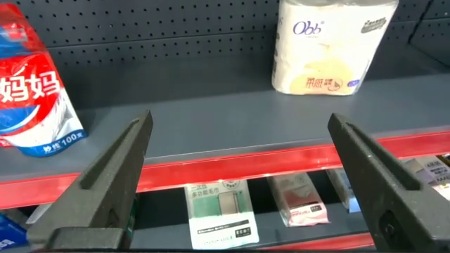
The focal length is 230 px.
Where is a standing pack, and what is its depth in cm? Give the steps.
Location: (330, 46)
Endpoints: (275, 47), (377, 47)
Span in pixels = 377 − 275 = 102 px
Actual span ≈ 15.3 cm
Depth = focal length × actual span / span in pixels = 230 × 15.3 / 102 = 34.5 cm
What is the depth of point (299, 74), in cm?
37.9
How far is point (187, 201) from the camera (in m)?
0.618
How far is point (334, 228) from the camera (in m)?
0.645
